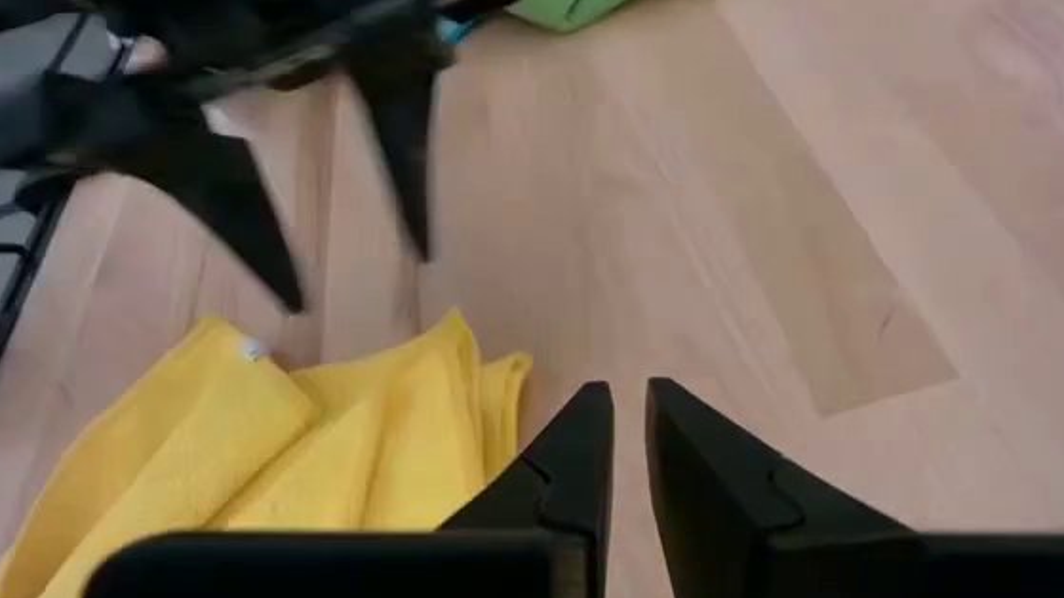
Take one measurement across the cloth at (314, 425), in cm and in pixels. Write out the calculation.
Physical span ≈ 19.1 cm
Opposite edges: (31, 510), (529, 362)
Span in the image = sqrt((529 - 31)^2 + (510 - 362)^2) = 520 px
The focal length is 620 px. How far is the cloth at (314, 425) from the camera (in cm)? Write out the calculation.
Distance from the camera = focal length * physical span / span in the image = 620 * 19.1 / 520 = 22.8 cm
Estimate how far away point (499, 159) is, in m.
0.320
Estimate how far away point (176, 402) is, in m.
0.259
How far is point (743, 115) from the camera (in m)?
0.298
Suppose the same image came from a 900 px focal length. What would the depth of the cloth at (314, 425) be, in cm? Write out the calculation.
Distance from the camera = focal length * physical span / span in the image = 900 * 19.1 / 520 = 33.1 cm
